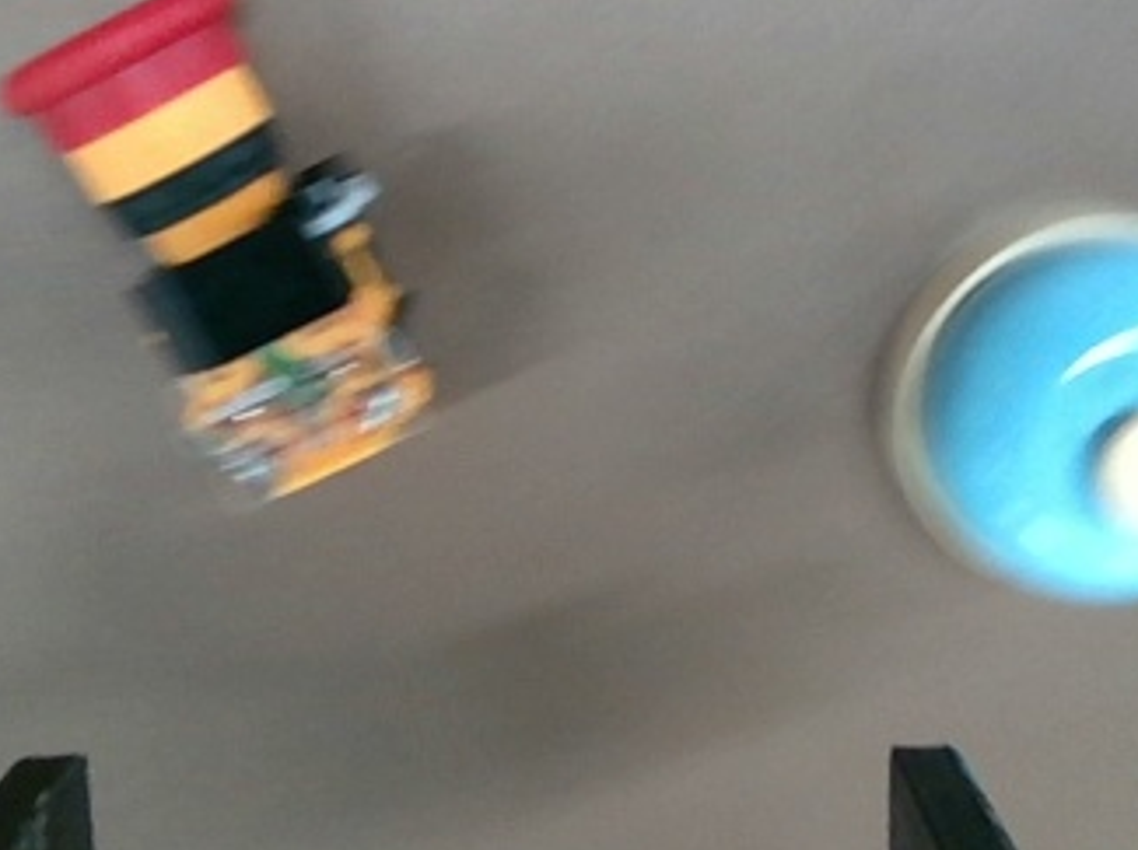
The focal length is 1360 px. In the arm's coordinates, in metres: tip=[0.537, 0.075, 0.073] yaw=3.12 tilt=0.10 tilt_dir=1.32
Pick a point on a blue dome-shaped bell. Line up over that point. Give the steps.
Blue dome-shaped bell: pixel (1097, 397)
Going straight down, the gripper lands at: (523, 520)
Gap right in the image ≈ 0.087 m
Gap up in the image ≈ 0.033 m
Image right, in the arm's axes = (cos(yaw), sin(yaw)) = (cos(3.12), sin(3.12)) = (-1.000, 0.022)
Image up, in the arm's axes = (-sin(yaw), cos(yaw)) = (-0.022, -1.000)
Move = gap right * image right + gap up * image up = 0.087 * (-1.000, 0.022) + 0.033 * (-0.022, -1.000) = (-0.088, -0.031) m
New position = tip + move = (0.537, 0.075) + (-0.088, -0.031) = (0.449, 0.044) m
Length of the move = sqrt((-0.088)^2 + (-0.031)^2) = 0.093 m
Lined up already (within 0.02 m)? 0.093 >= 0.02, so no
